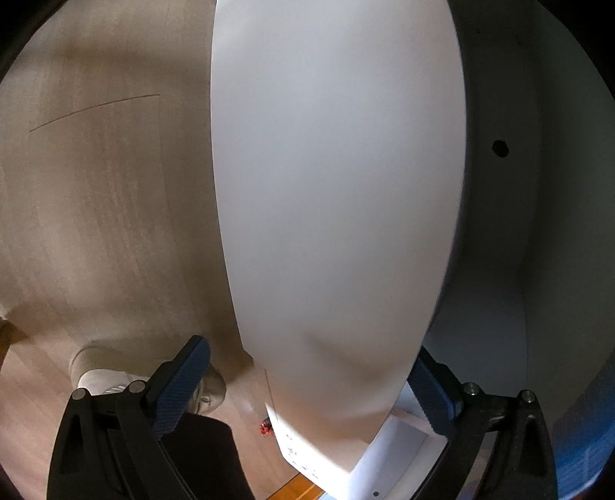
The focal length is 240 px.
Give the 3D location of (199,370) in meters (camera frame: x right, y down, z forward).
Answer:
(-0.047, 0.048, 0.093)

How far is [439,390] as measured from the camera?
2.63 inches

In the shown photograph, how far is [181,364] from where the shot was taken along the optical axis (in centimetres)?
8.1

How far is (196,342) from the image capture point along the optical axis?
3.73 inches

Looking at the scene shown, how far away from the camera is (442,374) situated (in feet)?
0.244

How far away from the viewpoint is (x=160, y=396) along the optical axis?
6.2 cm

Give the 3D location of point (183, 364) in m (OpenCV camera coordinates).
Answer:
(-0.048, 0.040, 0.082)

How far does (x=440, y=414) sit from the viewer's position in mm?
63

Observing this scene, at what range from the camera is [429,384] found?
7.5 cm

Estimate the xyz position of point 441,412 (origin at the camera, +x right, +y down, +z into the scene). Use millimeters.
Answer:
(50, 53, 63)

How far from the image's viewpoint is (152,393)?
6.2 cm

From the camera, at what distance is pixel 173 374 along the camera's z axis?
74 mm
